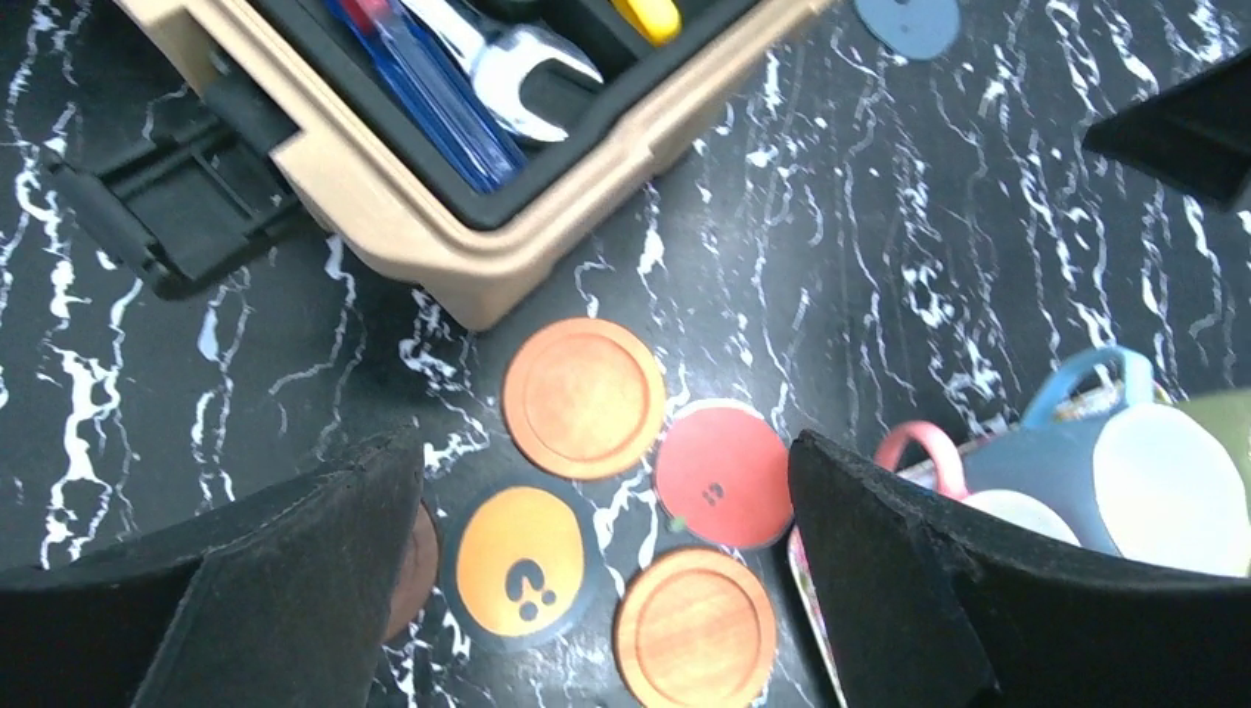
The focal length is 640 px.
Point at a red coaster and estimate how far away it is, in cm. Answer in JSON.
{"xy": [723, 490], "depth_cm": 36.1}
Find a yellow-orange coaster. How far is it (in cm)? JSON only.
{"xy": [584, 382], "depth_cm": 35.2}
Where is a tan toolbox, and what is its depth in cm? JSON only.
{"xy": [462, 242], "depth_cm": 17.8}
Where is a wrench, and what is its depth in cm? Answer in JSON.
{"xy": [497, 52], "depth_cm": 23.8}
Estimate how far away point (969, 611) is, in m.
0.075
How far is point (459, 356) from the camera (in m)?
0.347
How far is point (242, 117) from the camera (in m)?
0.193
